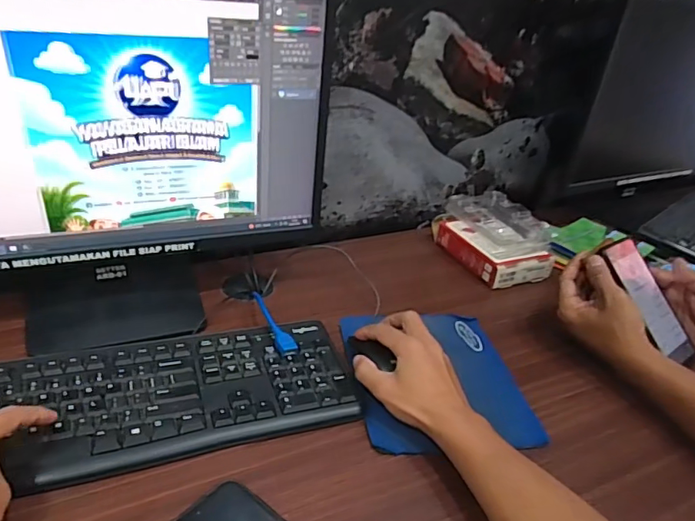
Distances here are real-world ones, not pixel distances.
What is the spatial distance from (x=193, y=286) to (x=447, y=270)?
366 millimetres

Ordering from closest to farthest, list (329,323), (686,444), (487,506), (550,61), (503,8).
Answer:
(487,506)
(686,444)
(329,323)
(503,8)
(550,61)

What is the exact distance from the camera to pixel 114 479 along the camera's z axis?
0.397 meters

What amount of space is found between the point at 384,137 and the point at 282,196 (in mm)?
258

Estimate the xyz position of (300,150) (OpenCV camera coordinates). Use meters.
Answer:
(-0.054, -0.124, 0.604)

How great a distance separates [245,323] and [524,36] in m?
0.625

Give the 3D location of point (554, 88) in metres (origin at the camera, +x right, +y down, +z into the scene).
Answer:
(0.355, -0.292, 0.943)

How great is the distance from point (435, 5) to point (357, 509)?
0.657 meters

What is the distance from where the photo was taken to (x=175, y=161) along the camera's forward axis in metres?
0.549

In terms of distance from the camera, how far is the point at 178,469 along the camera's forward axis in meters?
0.413

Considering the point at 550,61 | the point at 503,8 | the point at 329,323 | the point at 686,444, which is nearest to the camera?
the point at 686,444

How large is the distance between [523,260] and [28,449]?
626 millimetres

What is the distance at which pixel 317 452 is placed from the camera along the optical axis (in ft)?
1.485

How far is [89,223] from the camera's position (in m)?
0.537

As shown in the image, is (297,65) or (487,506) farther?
(297,65)

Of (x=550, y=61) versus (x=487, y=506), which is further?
(x=550, y=61)

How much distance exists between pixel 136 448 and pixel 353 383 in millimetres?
209

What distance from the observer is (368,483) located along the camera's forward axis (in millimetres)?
434

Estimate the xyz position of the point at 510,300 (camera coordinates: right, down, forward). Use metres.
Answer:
(0.224, 0.057, 0.726)

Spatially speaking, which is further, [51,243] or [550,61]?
[550,61]

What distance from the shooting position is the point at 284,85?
56.2 cm

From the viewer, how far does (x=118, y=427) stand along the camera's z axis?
427mm

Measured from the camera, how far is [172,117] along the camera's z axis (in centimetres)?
52.7
